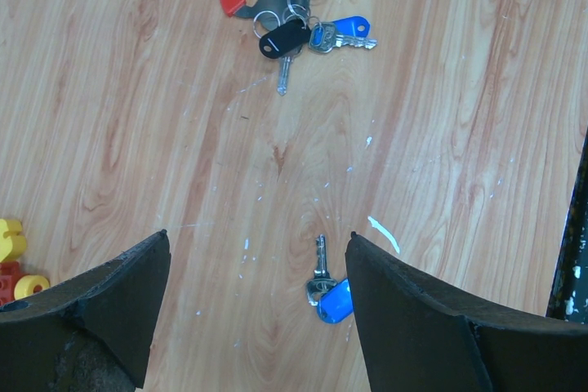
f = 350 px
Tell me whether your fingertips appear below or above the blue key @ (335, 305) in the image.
The fingertips appear above the blue key @ (335, 305) in the image.
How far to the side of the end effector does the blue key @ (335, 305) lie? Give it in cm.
The sideways correction needed to align the end effector with the blue key @ (335, 305) is 5.5 centimeters right.
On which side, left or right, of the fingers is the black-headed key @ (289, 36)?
For alignment with the black-headed key @ (289, 36), the direction of travel is right.
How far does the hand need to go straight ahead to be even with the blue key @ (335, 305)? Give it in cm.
Moving straight along its axis, the tool tip reaches the level of the blue key @ (335, 305) after 2.1 centimeters.
